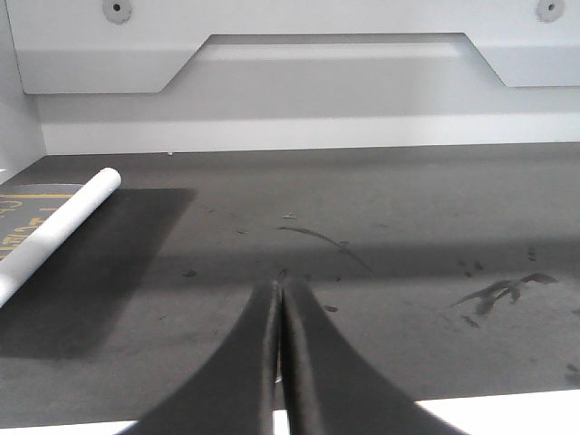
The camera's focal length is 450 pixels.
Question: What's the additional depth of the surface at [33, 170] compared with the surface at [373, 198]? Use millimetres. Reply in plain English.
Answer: 163mm more distance.

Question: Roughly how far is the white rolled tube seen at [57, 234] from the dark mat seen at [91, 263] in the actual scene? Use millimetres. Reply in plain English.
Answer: Somewhere around 58mm.

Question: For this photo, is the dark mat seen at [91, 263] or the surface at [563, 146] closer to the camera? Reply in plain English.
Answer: The dark mat seen at [91, 263], by the look of it.

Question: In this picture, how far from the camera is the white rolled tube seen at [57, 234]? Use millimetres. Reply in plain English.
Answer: About 531mm.

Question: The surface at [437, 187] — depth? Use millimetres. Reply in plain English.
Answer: The depth is 753mm.

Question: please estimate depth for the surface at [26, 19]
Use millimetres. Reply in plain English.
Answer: I'd estimate 844mm.

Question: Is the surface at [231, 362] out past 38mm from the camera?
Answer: yes

